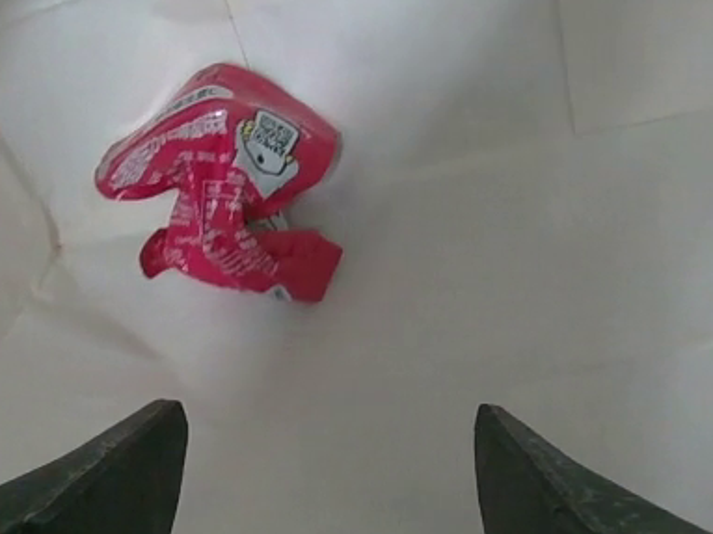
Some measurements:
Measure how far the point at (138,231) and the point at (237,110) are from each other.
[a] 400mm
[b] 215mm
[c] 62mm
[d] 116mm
c
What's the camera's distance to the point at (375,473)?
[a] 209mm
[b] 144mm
a
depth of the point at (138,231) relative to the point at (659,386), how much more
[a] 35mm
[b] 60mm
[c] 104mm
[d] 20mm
b
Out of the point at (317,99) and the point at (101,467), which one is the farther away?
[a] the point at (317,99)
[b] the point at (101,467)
a
